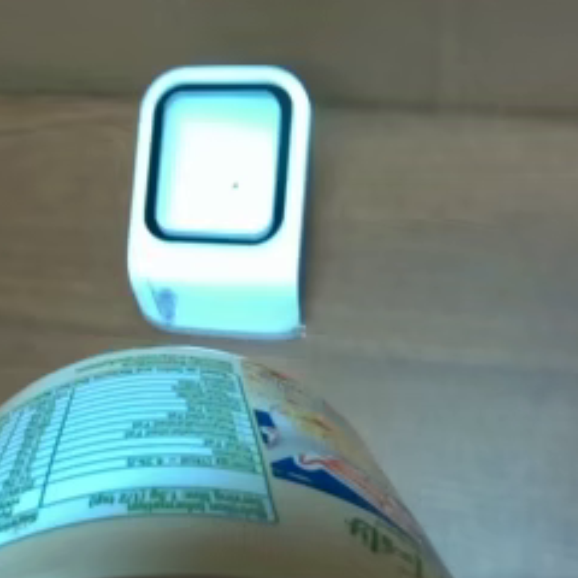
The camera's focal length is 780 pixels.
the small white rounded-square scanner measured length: 13.8 cm.
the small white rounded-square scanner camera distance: 38.7 cm.
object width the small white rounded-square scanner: 8.6 cm.
